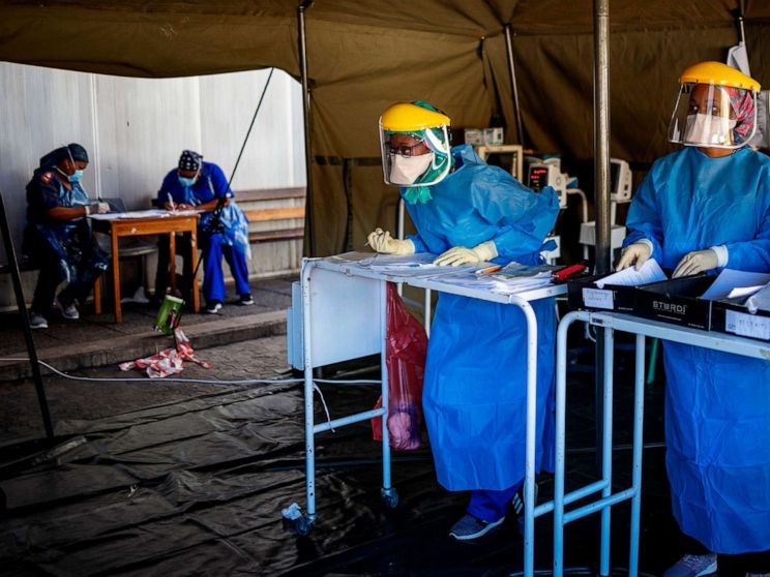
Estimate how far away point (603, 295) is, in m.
2.44
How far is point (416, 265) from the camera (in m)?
3.00
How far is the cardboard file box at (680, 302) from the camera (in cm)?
228.9
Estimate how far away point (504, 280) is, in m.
2.74
